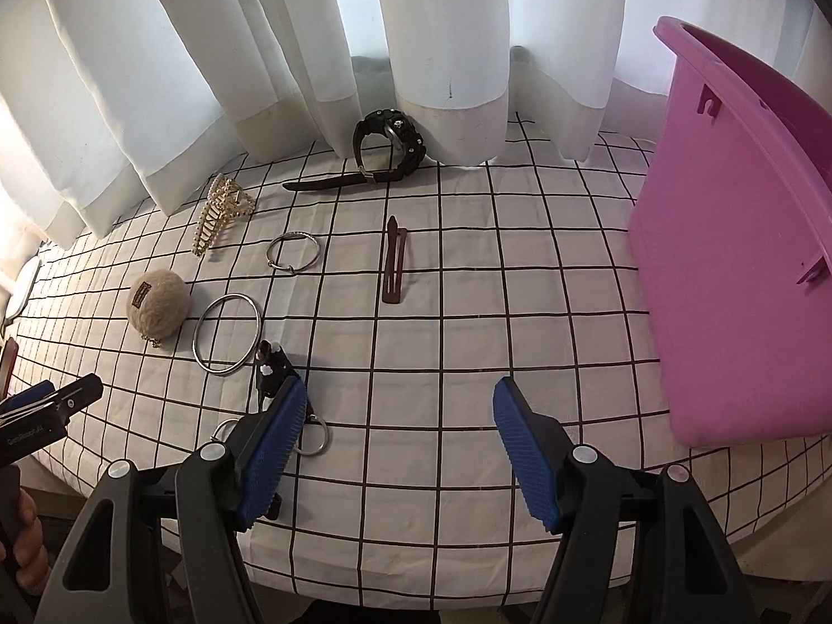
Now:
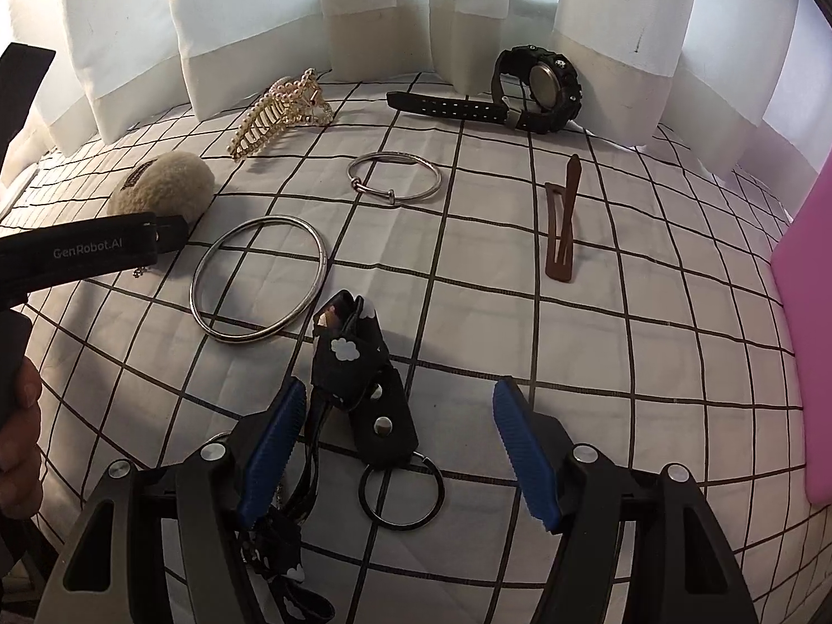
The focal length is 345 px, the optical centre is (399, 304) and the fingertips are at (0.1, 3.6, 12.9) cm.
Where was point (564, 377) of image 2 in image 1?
[388, 364]
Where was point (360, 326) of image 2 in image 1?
[272, 357]
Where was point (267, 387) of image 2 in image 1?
[242, 394]
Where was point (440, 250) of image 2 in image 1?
[319, 299]
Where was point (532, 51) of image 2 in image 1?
[379, 116]
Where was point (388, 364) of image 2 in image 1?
[292, 372]
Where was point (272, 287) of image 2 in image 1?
[235, 339]
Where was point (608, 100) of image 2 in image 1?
[444, 138]
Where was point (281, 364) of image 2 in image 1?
[248, 380]
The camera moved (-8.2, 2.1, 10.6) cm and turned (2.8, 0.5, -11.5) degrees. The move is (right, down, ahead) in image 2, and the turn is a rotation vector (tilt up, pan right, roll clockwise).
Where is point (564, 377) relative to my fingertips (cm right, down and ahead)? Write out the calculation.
In image 1: (388, 364)
Lens distortion: too large to triangulate
Estimated depth ≈ 12.2 cm
Right of the camera ≈ 6.4 cm
Down from the camera ≈ 2.9 cm
From the fingertips = (right, down, depth) - fingertips = (6.4, 2.9, 12.2) - (0.1, 3.6, 12.9) = (6.3, -0.7, -0.7) cm
Between the fingers? no
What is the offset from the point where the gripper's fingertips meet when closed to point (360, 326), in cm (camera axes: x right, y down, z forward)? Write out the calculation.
In image 1: (272, 357)
Lens distortion: too large to triangulate
Estimated depth ≈ 11.3 cm
Right of the camera = (x - centre x) × depth / focal length = (360 - 399) × 11.3 / 345 = -1.3 cm
Down from the camera = (y - centre y) × depth / focal length = (326 - 304) × 11.3 / 345 = 0.7 cm
From the fingertips = (right, down, depth) - fingertips = (-1.3, 0.7, 11.3) - (0.1, 3.6, 12.9) = (-1.4, -2.9, -1.6) cm
Between the fingers? no
